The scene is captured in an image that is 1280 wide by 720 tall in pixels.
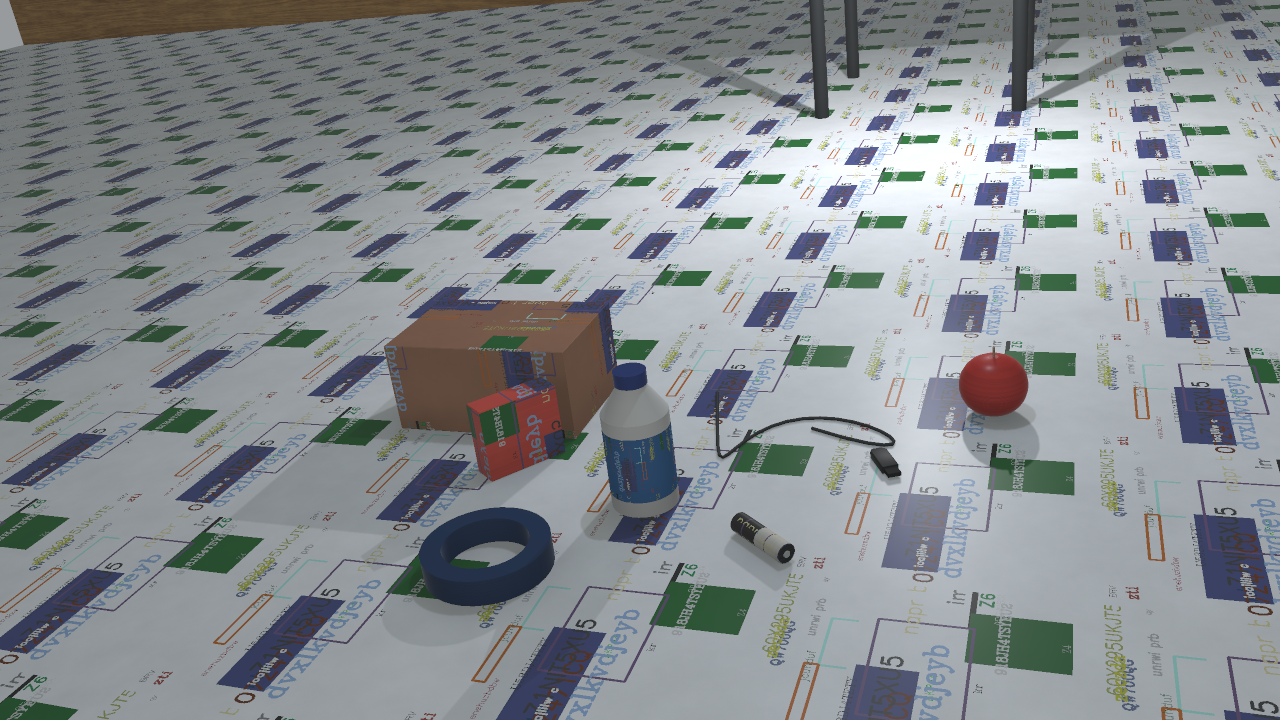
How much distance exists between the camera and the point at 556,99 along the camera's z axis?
2831 millimetres

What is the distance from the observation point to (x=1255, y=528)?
0.913 meters

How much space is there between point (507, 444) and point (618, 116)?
1.582 meters

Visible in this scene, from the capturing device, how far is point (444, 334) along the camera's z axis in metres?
1.225

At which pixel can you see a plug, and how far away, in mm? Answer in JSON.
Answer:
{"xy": [885, 462], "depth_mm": 1056}

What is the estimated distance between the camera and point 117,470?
124.2 cm

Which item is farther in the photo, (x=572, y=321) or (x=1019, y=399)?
(x=572, y=321)

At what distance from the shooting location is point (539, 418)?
113.2cm

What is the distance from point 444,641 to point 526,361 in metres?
0.343

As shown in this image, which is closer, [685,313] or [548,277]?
[685,313]

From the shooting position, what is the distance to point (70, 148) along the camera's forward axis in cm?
298.3

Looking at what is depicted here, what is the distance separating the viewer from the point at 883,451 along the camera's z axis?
1.075m

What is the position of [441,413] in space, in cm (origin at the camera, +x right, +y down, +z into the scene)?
(-21.1, 5.7, 122.8)

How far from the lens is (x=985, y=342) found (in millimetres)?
1283

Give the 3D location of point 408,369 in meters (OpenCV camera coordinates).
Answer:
(-0.244, 0.010, 1.217)

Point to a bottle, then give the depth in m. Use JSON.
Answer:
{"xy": [638, 445], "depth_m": 1.002}

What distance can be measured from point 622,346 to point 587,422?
0.199m

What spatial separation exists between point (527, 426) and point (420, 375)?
0.157 metres
